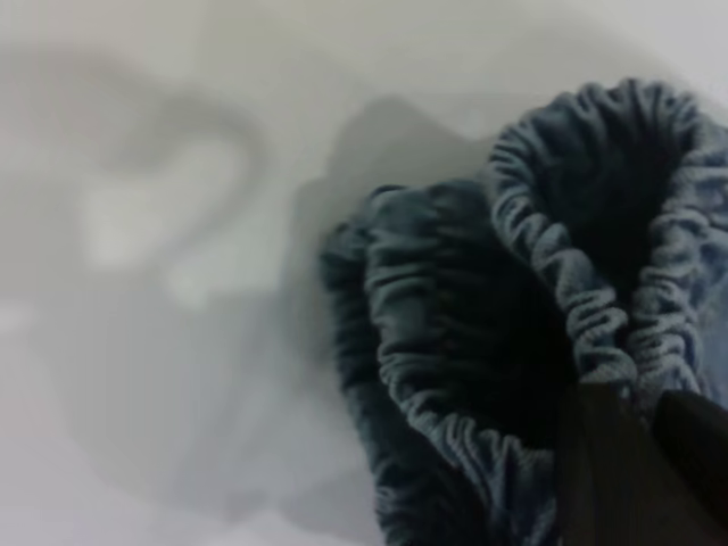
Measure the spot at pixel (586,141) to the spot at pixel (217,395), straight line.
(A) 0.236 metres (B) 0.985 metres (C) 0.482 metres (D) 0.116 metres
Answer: D
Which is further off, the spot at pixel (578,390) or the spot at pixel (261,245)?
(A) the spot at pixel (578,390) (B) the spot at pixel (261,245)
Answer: B
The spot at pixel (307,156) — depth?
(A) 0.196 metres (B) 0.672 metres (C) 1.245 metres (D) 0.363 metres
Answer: A
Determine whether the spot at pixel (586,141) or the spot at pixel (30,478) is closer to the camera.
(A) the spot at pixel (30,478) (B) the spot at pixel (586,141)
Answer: B
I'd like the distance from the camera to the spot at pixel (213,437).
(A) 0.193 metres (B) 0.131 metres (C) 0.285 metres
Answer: A
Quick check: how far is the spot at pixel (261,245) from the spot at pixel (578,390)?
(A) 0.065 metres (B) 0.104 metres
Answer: B
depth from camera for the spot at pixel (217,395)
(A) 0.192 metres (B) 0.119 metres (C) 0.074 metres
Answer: A
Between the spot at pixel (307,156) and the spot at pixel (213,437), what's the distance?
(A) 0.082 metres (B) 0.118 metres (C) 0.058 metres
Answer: A
